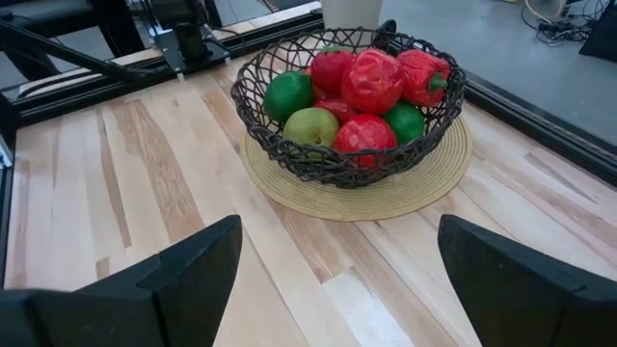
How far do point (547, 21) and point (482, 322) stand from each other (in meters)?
3.436

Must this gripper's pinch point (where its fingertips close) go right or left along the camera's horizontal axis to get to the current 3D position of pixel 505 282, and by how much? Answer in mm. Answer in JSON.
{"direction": "right", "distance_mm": 35}

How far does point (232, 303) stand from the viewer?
33.8 centimetres

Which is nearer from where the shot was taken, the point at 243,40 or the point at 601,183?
the point at 601,183

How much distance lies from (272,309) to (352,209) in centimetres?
15.9

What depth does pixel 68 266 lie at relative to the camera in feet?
1.243

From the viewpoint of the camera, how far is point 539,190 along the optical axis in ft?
1.362

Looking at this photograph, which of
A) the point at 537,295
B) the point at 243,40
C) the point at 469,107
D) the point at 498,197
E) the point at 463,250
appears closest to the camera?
the point at 537,295

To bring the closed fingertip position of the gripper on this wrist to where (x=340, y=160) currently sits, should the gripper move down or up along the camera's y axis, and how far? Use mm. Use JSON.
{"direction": "up", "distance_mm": 34}

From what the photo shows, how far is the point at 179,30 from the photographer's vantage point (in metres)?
0.624

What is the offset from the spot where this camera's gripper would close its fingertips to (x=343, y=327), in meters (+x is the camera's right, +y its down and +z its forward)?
(0.020, 0.136, 0.205)

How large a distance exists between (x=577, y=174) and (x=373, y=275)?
1.085 ft

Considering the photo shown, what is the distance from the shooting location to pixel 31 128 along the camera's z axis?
0.576 m

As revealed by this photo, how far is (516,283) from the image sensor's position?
2.74 inches

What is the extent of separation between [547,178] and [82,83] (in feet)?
2.757

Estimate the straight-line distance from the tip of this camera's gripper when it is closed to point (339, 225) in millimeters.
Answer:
294

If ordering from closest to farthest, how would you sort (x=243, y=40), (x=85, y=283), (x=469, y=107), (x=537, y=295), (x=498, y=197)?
(x=537, y=295) → (x=85, y=283) → (x=498, y=197) → (x=469, y=107) → (x=243, y=40)

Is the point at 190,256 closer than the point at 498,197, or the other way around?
the point at 190,256

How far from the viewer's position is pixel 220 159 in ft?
1.615

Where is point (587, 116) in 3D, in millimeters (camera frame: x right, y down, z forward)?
(1628, -347, 1824)

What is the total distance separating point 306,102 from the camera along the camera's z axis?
1.504 feet

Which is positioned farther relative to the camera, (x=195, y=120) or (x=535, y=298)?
(x=195, y=120)

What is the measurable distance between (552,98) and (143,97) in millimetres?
2322

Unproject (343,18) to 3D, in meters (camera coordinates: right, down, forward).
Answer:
(0.059, -0.300, 0.597)

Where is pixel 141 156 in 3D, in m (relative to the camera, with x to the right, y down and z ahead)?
(-0.282, -0.030, 0.507)

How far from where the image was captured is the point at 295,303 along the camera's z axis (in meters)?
0.334

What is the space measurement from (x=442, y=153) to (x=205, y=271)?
1.494 feet
